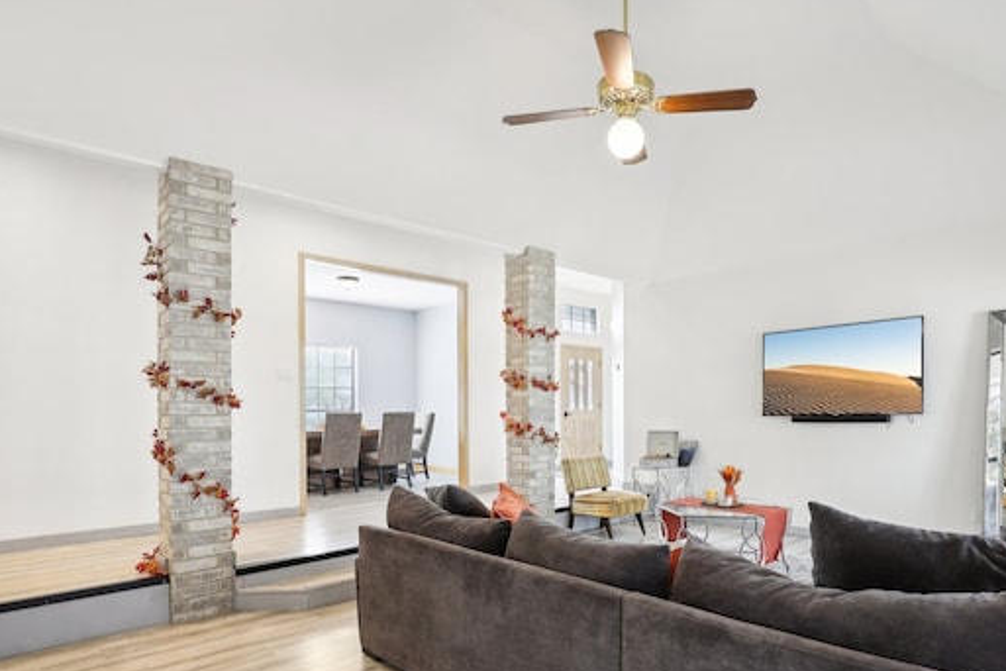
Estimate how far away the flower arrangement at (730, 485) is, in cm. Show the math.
Opposite edges: (728, 464), (734, 505)
Actual size ~ 30.6 cm
Apparent size = sqrt((734 - 728)**2 + (505 - 464)**2) = 41 px
Focal length ~ 630 px
Distance = focal length * actual size / apparent size = 630 * 30.6 / 41 = 470.2 cm
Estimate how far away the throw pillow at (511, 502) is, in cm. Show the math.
Opposite edges: (493, 498), (533, 511)
Actual size ~ 21.0 cm
Apparent size = sqrt((533 - 493)**2 + (511 - 498)**2) = 42 px
Distance = focal length * actual size / apparent size = 630 * 21.0 / 42 = 315.0 cm
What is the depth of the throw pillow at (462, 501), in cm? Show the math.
Opposite edges: (428, 486), (490, 517)
Actual size ~ 34.7 cm
Apparent size = sqrt((490 - 428)**2 + (517 - 486)**2) = 69 px
Distance = focal length * actual size / apparent size = 630 * 34.7 / 69 = 316.8 cm
